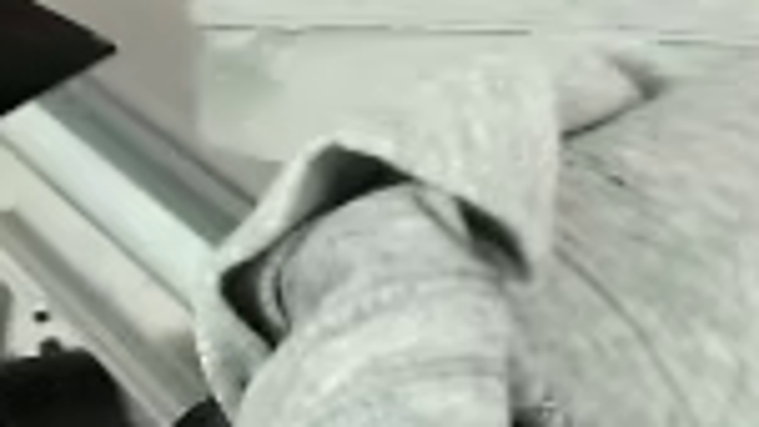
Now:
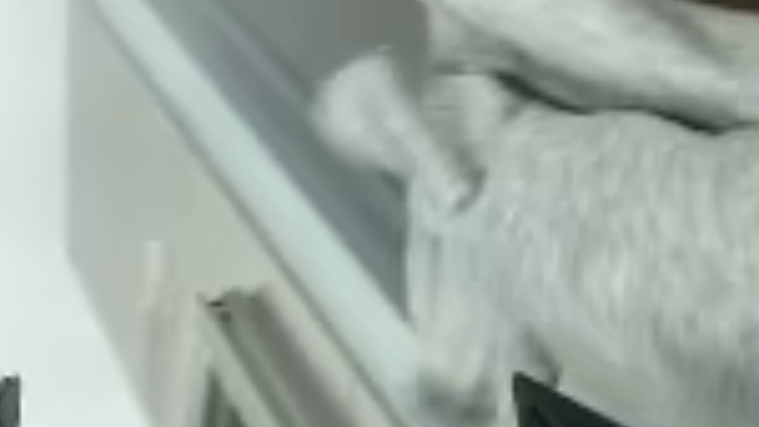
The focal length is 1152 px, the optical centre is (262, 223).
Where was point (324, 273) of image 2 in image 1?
[78, 165]
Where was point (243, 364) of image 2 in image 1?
[13, 246]
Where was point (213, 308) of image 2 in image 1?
out of view
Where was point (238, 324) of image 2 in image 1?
[4, 225]
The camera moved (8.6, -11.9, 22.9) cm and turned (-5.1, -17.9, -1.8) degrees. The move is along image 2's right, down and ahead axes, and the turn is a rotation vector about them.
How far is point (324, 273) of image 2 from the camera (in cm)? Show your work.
In image 1: (78, 165)
Lens distortion: small
Corrected for the turn = (78, 165) rotated by (5.1, 17.9, 1.8) degrees = (445, 61)
Disparity in y = 61 − 273 = -212 px
Pixels from centre = 61 − 223 = -162 px
Depth = (focal length × move down − pixels from centre × move ahead) / disparity = (1152 × (-11.9) − (-162) × 22.9) / (-212) = (-13708.8 − (-3709.8)) / (-212) = -9999 / (-212) = 47.2 cm
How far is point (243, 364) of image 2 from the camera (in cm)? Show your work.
In image 1: (13, 246)
Lens distortion: small
Corrected for the turn = (13, 246) rotated by (5.1, 17.9, 1.8) degrees = (378, 141)
Disparity in y = 141 − 364 = -223 px
Pixels from centre = 141 − 223 = -82 px
Depth = (focal length × move down − pixels from centre × move ahead) / disparity = (1152 × (-11.9) − (-82) × 22.9) / (-223) = (-13708.8 − (-1877.8)) / (-223) = -11831 / (-223) = 53.1 cm
